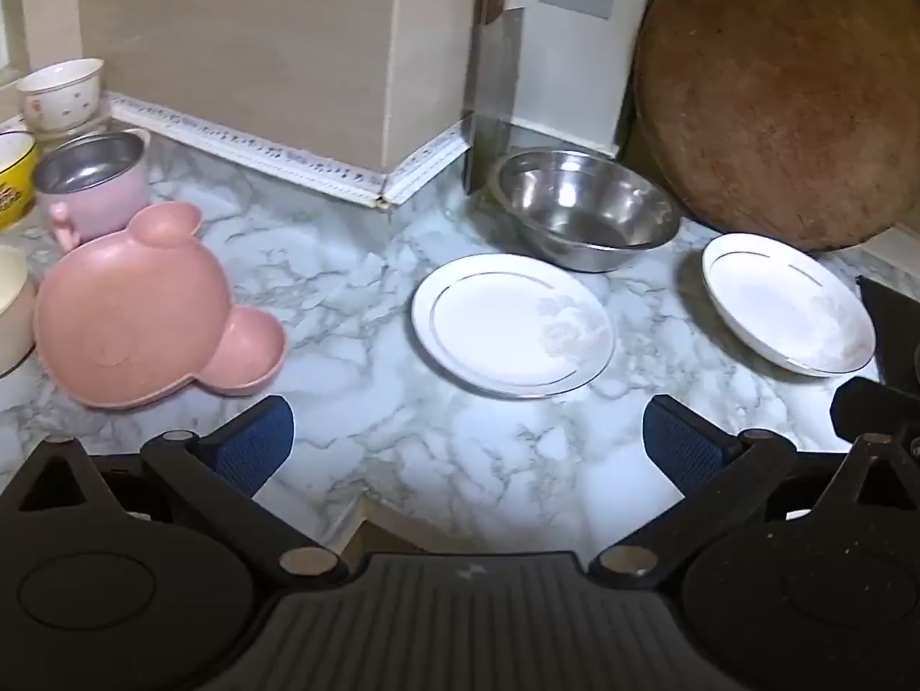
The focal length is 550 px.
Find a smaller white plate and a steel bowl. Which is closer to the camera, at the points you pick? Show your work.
Smaller white plate: pixel (517, 328), depth ~ 42.0 cm
Steel bowl: pixel (586, 213), depth ~ 57.2 cm
Compare the depths: 42.0 < 57.2
Closer to the camera: smaller white plate
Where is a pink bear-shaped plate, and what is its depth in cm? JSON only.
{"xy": [137, 314], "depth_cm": 36.6}
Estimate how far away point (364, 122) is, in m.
0.420
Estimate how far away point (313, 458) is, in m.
0.310
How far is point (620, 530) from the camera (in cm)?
29.5
